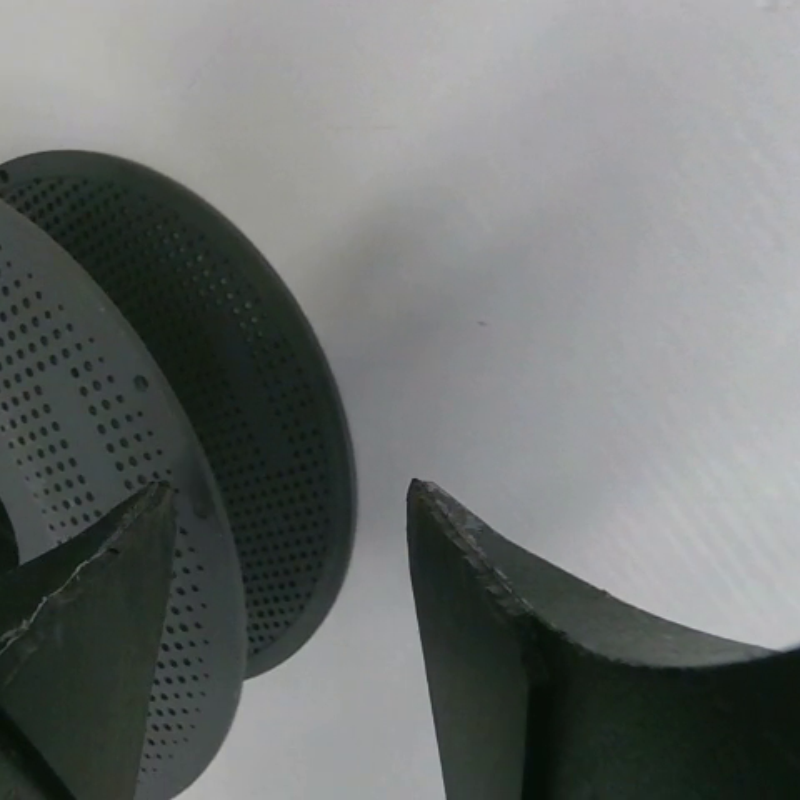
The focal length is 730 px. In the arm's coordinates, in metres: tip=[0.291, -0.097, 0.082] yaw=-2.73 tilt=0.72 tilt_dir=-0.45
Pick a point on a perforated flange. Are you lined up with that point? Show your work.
Perforated flange: at (177, 267)
Spot straight below the gripper: (399, 418)
Gap right in the picture ≈ -0.069 m
Gap up in the picture ≈ 0.034 m
Picture right, in the arm's axes = (cos(yaw), sin(yaw)) = (cos(-2.73), sin(-2.73)) = (-0.916, -0.400)
Picture up, in the arm's axes = (-sin(yaw), cos(yaw)) = (0.400, -0.916)
Move = gap right · picture right + gap up · picture up = -0.069 · (-0.916, -0.400) + 0.034 · (0.400, -0.916) = (0.077, -0.004) m
Target = tip + move = (0.291, -0.097) + (0.077, -0.004) = (0.368, -0.101) m
Length of the move = √(0.077² + (-0.004)²) = 0.077 m
Lined up (within 0.02 m)? 0.077 ≥ 0.02, so no
